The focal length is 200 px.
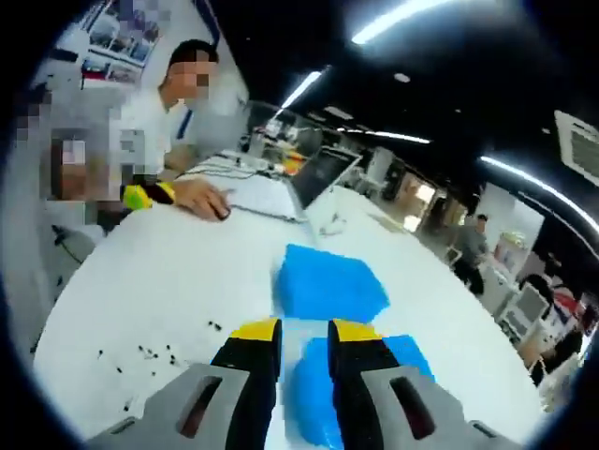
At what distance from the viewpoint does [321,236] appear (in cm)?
54.3

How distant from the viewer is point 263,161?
1.125 m

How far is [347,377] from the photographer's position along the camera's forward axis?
0.057 m

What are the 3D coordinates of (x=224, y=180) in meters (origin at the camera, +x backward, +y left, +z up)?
(-0.636, 0.279, 0.162)

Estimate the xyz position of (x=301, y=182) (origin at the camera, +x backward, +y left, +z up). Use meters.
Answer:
(-0.696, 0.009, 0.160)

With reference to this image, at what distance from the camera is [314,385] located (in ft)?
0.433

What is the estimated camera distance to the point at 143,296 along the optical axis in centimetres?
17.4

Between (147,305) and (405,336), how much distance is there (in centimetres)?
33.7

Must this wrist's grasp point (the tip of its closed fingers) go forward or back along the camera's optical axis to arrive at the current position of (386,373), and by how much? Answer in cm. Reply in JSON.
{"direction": "back", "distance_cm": 7.4}

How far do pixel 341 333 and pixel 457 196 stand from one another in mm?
5115

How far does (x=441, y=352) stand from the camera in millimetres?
264

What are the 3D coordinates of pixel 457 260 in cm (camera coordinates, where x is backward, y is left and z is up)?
(-190.9, -191.6, -41.5)

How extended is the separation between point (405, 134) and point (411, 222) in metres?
2.169

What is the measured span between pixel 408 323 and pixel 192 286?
1.284 ft

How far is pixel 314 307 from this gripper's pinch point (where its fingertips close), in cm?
13.9

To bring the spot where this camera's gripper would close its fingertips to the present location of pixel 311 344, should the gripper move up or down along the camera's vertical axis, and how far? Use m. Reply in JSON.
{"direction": "down", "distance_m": 0.063}

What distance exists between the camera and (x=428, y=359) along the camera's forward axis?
241 millimetres

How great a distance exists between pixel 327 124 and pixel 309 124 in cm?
47.5

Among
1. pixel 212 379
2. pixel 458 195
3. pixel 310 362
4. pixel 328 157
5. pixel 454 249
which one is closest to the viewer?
pixel 212 379

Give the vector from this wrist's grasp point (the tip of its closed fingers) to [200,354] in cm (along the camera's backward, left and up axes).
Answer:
(-2.7, 12.0, -7.9)

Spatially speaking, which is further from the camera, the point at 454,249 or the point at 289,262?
the point at 454,249

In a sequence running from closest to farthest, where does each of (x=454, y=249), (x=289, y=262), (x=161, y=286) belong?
1. (x=161, y=286)
2. (x=289, y=262)
3. (x=454, y=249)

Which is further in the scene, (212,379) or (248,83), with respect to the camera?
(248,83)

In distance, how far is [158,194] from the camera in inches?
8.29

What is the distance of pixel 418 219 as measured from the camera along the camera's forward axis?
13.449 ft

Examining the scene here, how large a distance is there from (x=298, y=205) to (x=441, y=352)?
1.778 ft

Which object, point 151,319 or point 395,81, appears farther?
point 395,81
